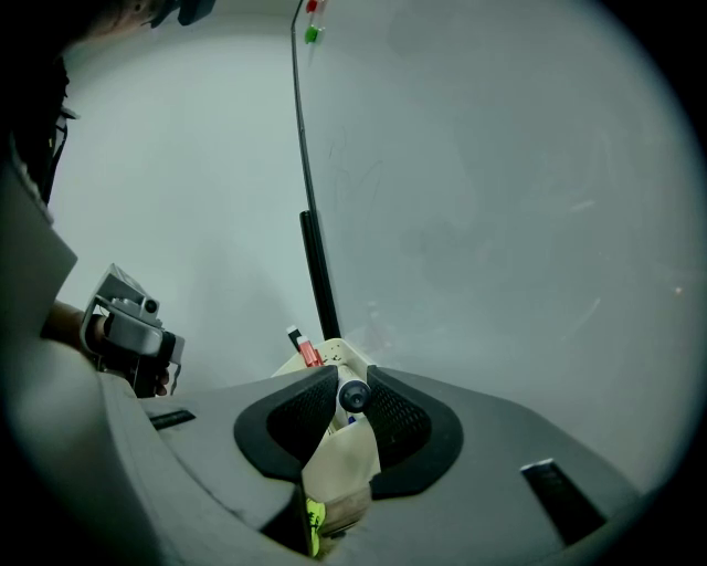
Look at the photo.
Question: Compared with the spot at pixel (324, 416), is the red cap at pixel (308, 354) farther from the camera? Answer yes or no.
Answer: Yes

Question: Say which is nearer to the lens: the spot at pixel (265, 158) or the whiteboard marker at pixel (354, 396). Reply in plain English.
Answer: In the depth comparison of the spot at pixel (265, 158) and the whiteboard marker at pixel (354, 396), the closer one is the whiteboard marker at pixel (354, 396).

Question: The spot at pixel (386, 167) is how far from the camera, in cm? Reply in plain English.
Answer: Relative to the camera, the spot at pixel (386, 167) sits at a depth of 6.9 cm.

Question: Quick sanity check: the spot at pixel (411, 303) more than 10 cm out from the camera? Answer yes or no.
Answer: No

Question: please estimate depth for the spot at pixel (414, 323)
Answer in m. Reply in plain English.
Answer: The spot at pixel (414, 323) sits 0.075 m from the camera.

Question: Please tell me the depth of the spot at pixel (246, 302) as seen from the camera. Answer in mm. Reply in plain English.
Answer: Relative to the camera, the spot at pixel (246, 302) sits at a depth of 516 mm.

